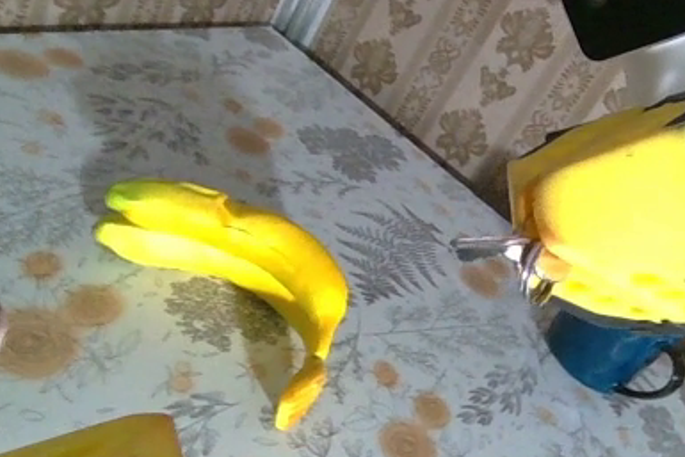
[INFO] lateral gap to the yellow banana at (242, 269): Left 4.9 inches.
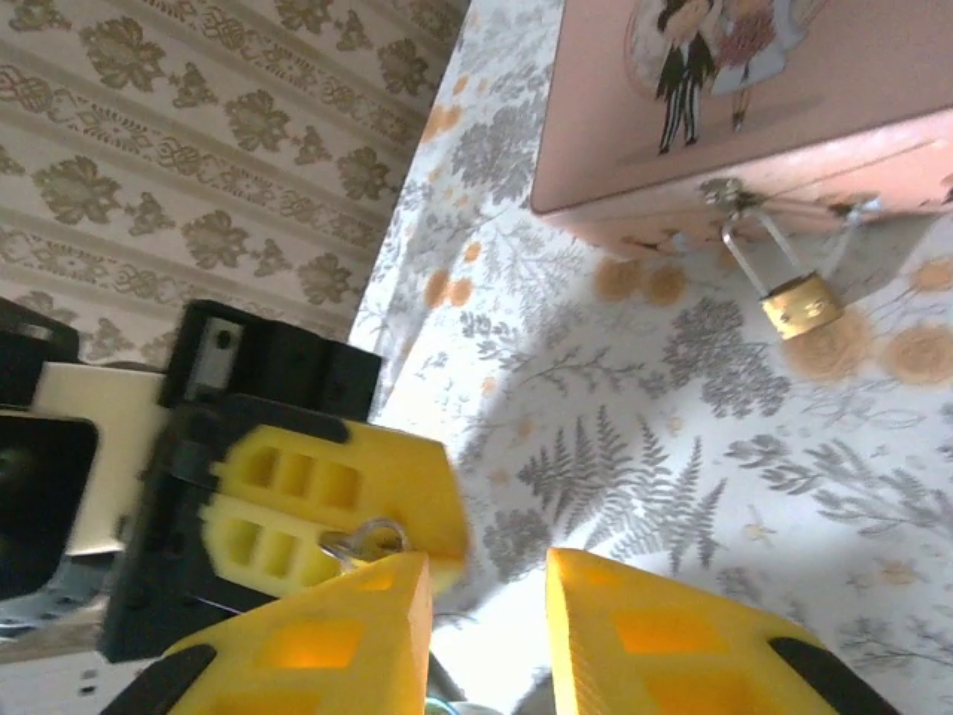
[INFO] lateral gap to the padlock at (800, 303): Right 6.3 inches.
